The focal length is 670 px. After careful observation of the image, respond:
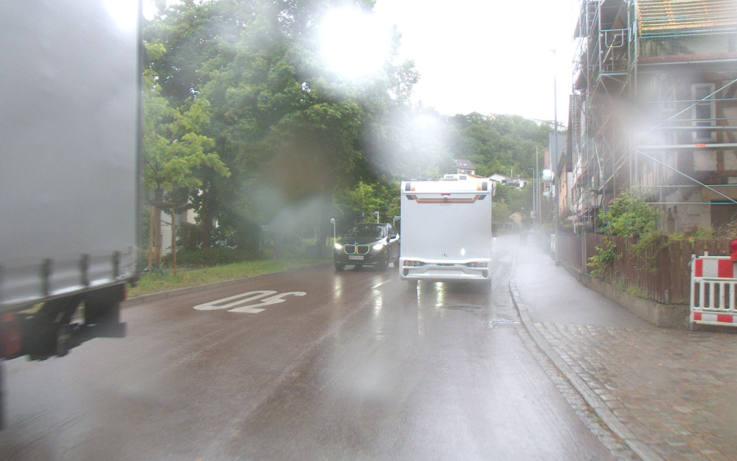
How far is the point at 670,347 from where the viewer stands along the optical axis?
8598mm

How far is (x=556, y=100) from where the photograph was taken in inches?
1032

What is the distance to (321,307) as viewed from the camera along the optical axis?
42.6 feet

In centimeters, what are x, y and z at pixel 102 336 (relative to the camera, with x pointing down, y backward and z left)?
(90, -605, 238)

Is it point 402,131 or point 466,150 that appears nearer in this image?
point 466,150

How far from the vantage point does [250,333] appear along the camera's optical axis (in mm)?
9696

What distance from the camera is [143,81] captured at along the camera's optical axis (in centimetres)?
607

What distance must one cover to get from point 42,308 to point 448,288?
12.1 meters

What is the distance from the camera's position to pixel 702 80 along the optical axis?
17.7 m

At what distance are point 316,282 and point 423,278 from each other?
402 cm

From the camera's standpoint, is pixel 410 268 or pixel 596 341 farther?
pixel 410 268

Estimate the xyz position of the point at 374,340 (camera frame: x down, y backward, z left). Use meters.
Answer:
(1.46, -9.32, -0.08)

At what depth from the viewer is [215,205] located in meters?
33.1

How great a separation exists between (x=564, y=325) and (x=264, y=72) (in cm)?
1662

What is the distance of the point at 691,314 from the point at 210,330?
7.07 m

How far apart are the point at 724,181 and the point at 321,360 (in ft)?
45.9

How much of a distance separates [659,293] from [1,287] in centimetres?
946

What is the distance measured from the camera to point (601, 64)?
2065 centimetres

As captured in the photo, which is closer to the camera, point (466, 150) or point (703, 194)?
point (466, 150)

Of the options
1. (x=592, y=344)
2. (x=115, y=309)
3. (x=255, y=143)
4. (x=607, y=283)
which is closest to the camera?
(x=115, y=309)

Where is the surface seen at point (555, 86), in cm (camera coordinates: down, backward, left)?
(-537, -2625, -734)

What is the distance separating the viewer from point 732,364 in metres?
7.50

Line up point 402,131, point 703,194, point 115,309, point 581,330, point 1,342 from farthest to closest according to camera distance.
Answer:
point 402,131, point 703,194, point 581,330, point 115,309, point 1,342
